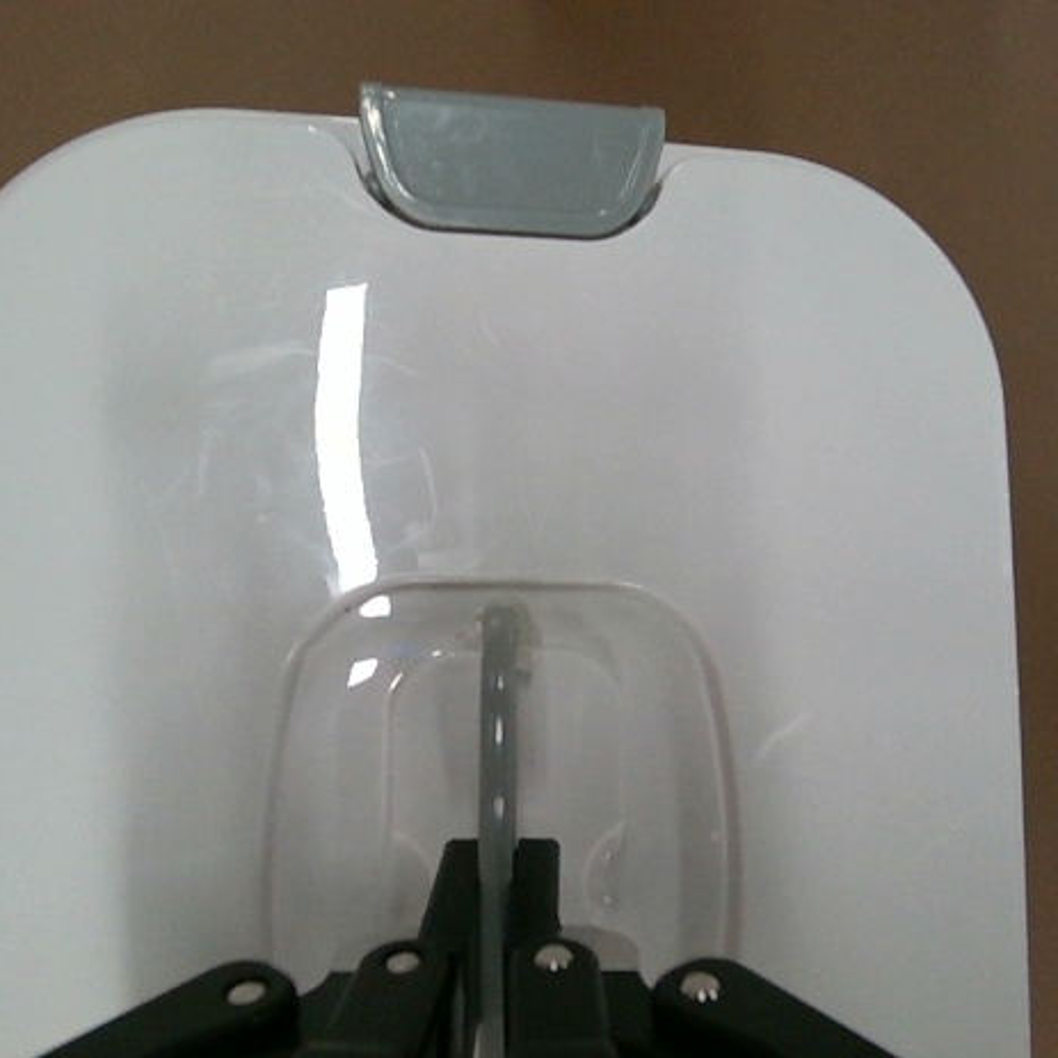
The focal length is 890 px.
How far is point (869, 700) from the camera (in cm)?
19.0
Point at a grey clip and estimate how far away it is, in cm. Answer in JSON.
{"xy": [462, 161], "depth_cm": 18.7}
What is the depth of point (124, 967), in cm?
16.2
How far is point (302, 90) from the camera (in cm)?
35.0
